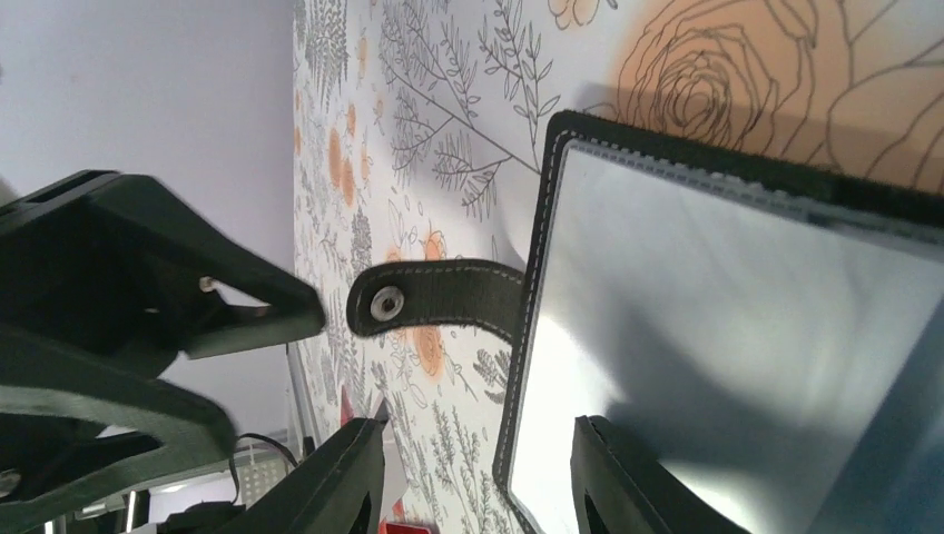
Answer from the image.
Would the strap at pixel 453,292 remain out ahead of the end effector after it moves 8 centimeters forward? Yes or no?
No
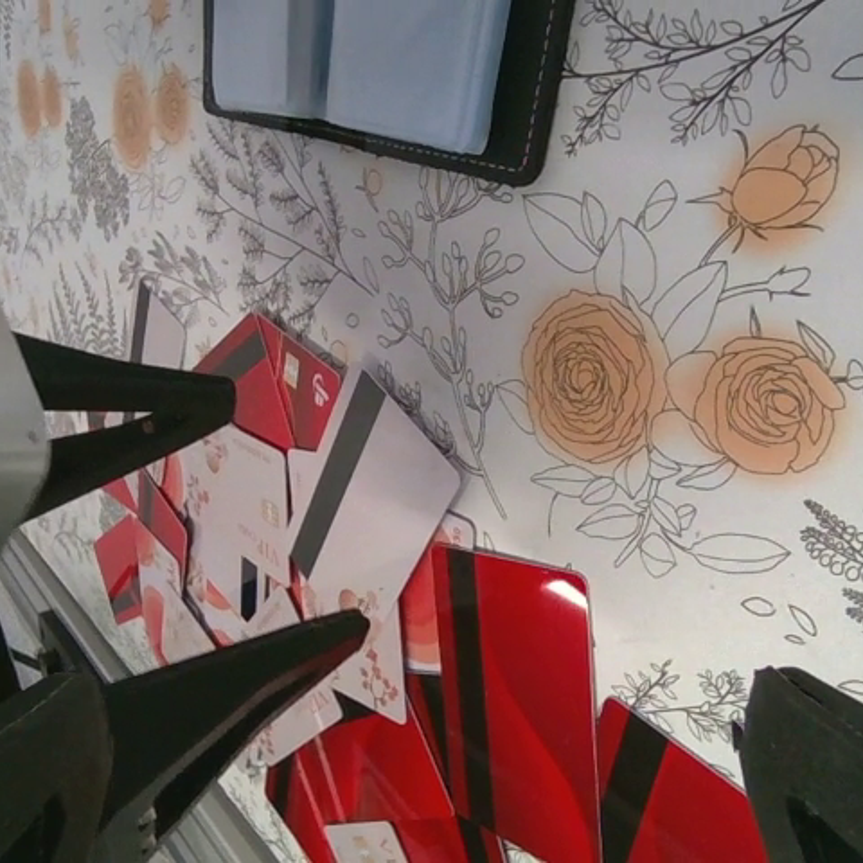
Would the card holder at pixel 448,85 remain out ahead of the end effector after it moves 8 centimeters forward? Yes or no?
Yes
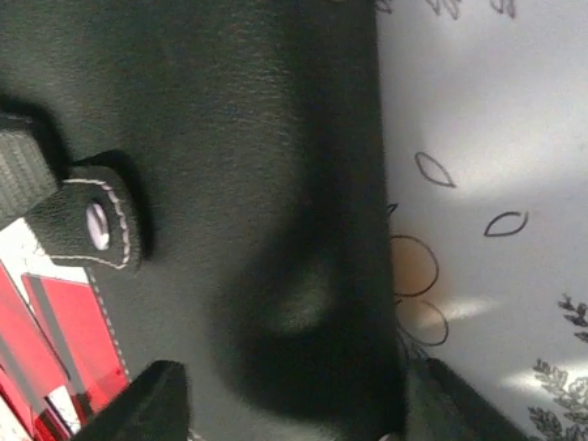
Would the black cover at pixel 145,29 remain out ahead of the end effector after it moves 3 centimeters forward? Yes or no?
No
